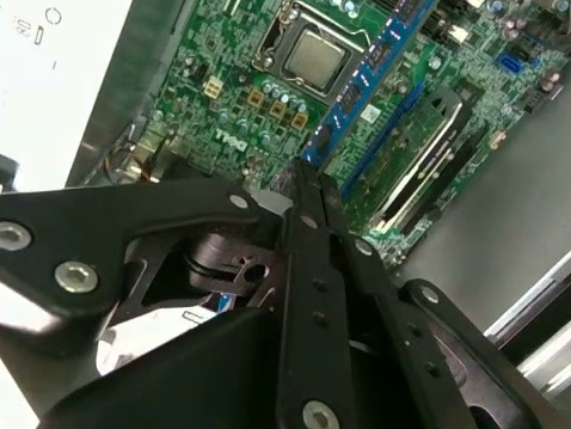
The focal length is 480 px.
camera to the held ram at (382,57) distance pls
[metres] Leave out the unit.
0.18
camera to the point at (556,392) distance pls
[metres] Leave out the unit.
0.52
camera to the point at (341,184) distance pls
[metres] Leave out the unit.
0.39
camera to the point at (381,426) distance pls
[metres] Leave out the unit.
0.08
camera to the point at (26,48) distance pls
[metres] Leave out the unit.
0.20
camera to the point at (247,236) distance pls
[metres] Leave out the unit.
0.12
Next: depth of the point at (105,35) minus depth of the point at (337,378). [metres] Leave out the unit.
0.12
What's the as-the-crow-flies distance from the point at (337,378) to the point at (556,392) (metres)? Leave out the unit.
0.56
